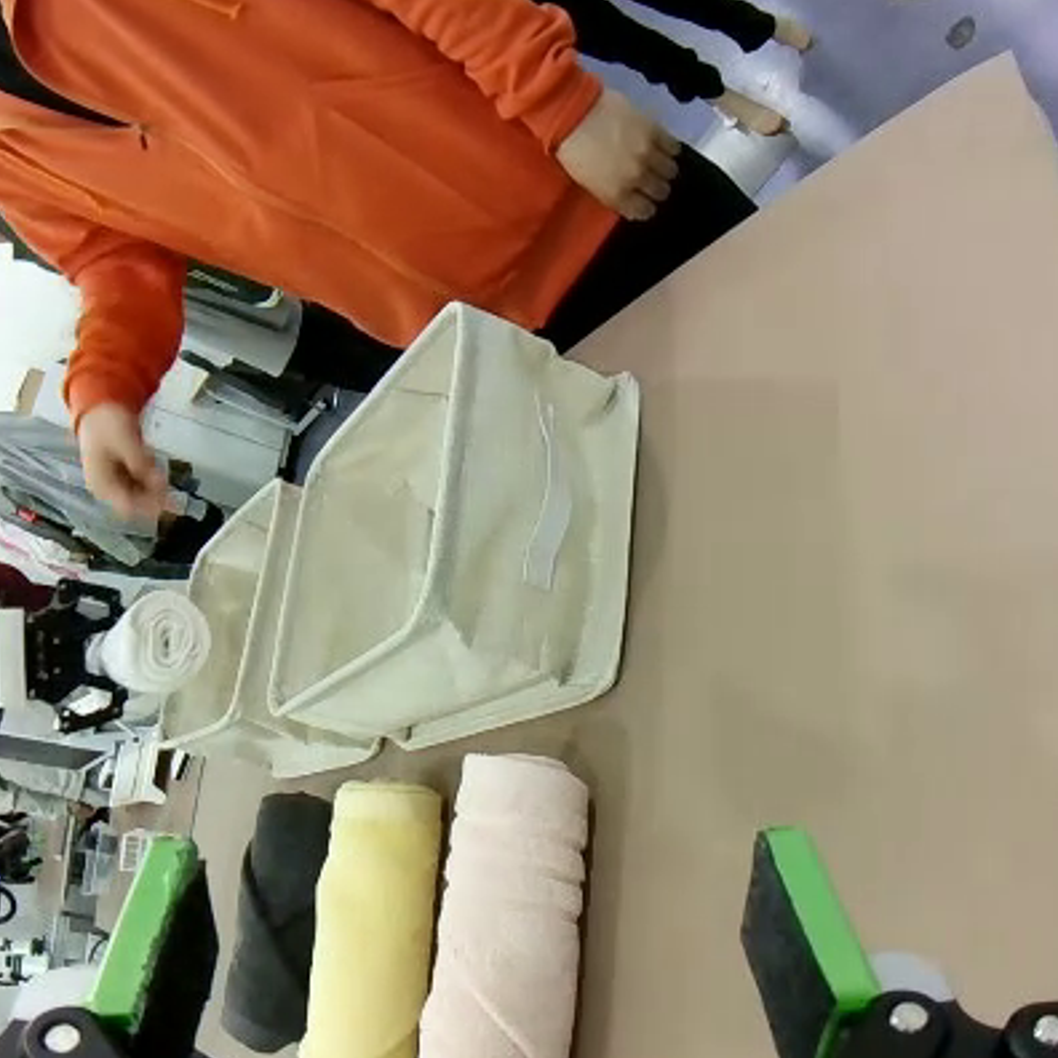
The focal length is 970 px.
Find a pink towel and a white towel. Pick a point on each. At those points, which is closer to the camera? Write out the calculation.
Pink towel: pixel (506, 979), depth ≈ 46.8 cm
White towel: pixel (156, 650), depth ≈ 77.0 cm
Compare the depths: 46.8 < 77.0
Answer: pink towel
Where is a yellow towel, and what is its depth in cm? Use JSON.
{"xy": [386, 824], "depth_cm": 63.9}
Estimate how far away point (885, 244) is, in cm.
44.8
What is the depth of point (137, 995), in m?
0.101
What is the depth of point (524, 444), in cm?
54.9
